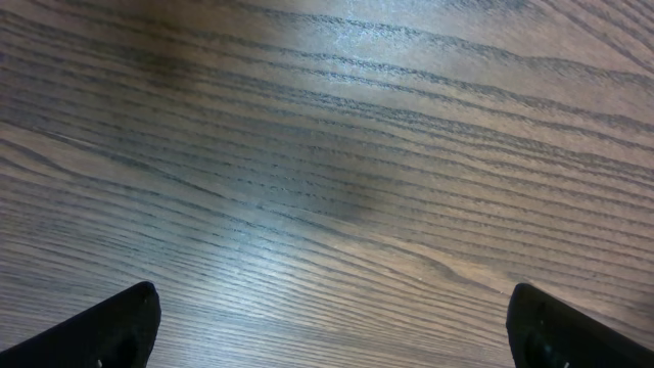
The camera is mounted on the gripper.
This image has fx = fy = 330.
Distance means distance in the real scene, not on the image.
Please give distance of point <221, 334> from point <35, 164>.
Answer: ~4.9 in.
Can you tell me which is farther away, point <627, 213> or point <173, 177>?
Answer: Point <627, 213>.
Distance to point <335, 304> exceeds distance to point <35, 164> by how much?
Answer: ~2.2 in.
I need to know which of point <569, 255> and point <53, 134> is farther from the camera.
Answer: Point <569, 255>.
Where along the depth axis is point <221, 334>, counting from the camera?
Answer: ~7.4 in.
